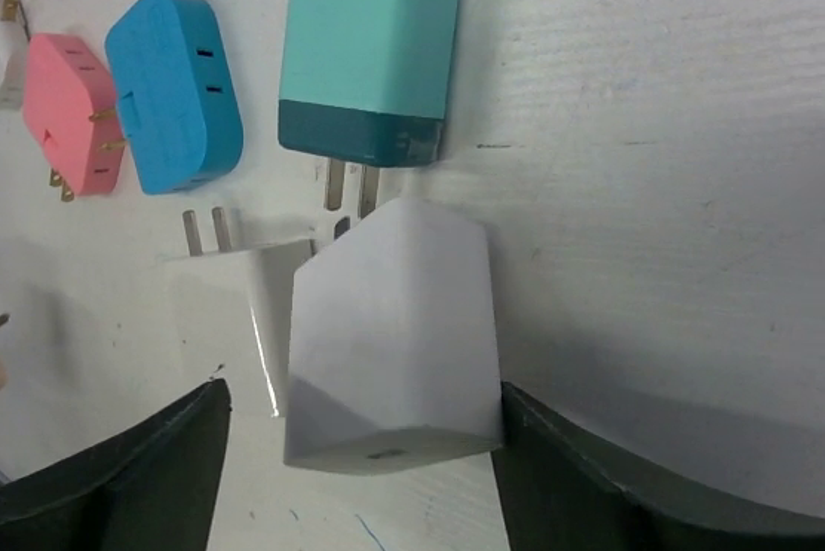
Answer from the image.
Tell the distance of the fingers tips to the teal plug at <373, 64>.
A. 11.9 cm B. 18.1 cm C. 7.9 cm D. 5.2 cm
C. 7.9 cm
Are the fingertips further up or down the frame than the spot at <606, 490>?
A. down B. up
B. up
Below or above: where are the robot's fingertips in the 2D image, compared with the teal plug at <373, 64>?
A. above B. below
B. below
